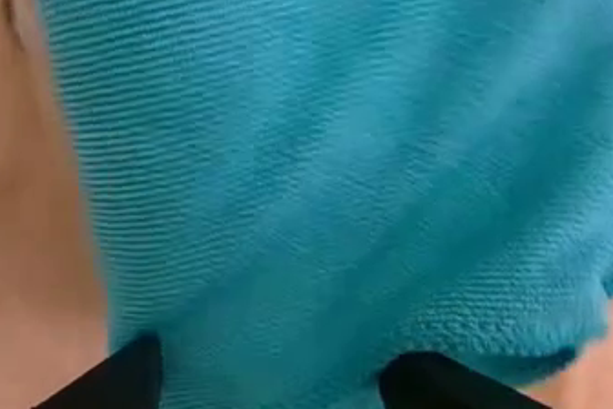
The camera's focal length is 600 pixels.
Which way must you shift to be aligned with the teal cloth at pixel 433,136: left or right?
right
